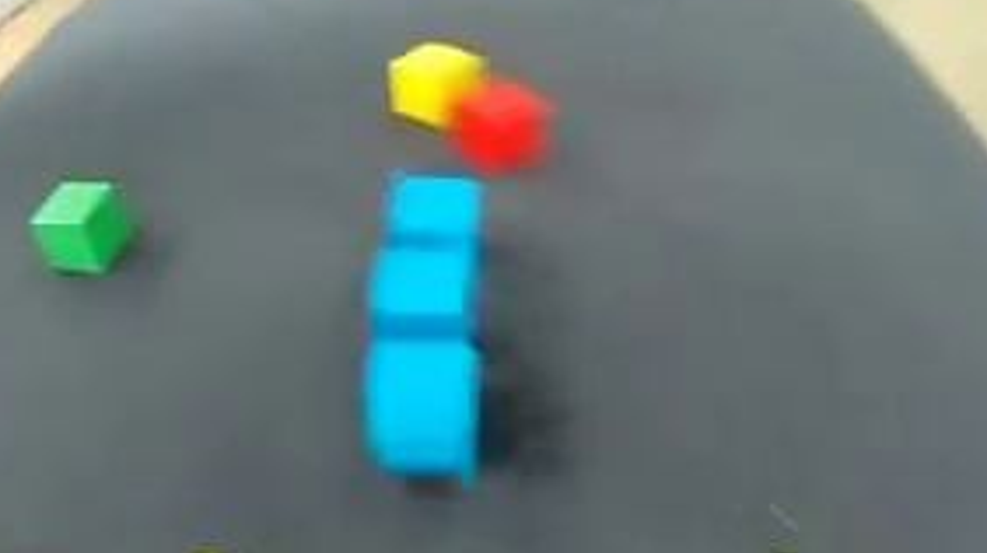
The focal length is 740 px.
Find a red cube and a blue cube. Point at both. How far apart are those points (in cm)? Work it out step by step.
Red cube: pixel (498, 124), depth ≈ 33.1 cm
Blue cube: pixel (421, 386), depth ≈ 21.9 cm
Offset in the image plane ≈ 11.0 cm
Depth offset = 33.1 - 21.9 = 11.2 cm
Total distance = √(offset in the image plane² + depth offset²) = √(11.0² + 11.2²) = 15.7 cm
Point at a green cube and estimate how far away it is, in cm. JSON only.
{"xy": [89, 229], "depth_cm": 28.1}
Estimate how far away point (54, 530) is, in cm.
20.5
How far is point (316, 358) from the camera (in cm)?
26.3
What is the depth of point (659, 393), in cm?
25.5
